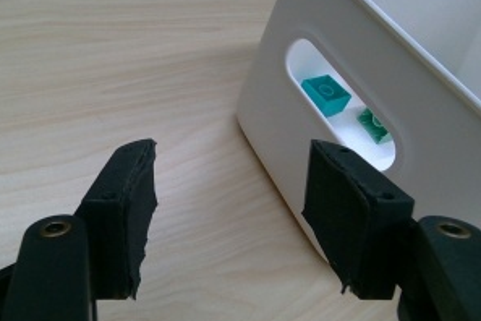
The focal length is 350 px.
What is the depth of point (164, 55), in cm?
32.3
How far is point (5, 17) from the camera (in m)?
0.306
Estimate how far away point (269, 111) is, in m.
0.238
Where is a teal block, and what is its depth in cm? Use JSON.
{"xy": [329, 98], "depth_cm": 30.1}
